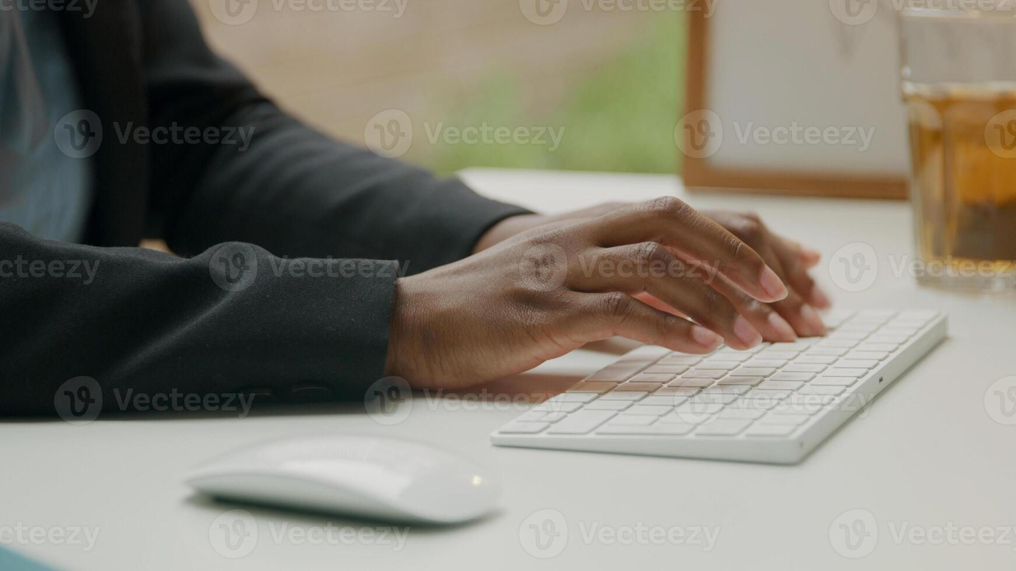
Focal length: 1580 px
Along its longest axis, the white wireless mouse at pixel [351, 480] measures 11 centimetres.
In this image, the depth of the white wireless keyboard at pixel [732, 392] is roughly 65 centimetres.
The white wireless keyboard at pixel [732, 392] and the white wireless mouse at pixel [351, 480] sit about 19 centimetres from each other.
